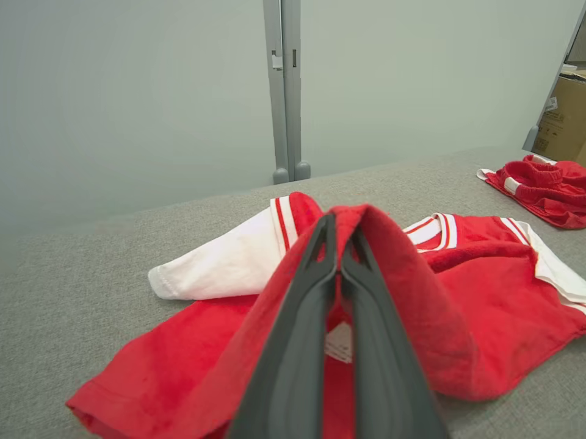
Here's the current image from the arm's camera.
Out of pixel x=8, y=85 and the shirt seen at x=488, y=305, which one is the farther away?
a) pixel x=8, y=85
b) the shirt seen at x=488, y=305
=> a)
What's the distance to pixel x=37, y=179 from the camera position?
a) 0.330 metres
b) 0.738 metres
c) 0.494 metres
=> c)
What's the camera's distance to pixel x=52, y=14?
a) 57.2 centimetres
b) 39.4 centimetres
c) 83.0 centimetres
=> b)
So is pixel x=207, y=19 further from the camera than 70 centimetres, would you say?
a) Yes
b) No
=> b)
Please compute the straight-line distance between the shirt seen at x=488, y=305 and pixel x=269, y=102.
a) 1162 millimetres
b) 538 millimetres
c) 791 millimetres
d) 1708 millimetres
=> b)
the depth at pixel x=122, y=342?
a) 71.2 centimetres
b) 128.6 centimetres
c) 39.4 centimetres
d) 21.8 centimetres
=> d)
